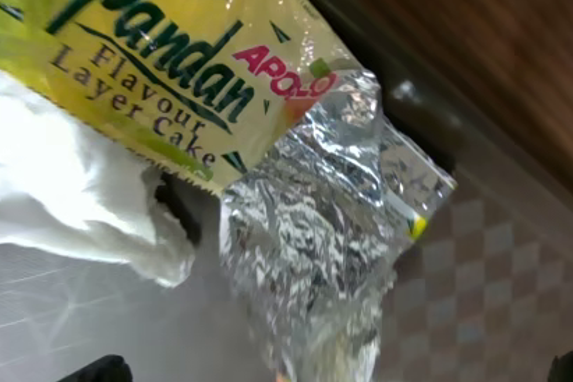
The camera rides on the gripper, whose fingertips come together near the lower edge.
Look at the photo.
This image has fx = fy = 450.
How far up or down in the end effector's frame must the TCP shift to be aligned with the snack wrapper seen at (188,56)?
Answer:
6.0 cm up
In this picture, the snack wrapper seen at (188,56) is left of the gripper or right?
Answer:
left
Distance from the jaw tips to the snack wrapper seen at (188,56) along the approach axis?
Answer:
3.4 cm
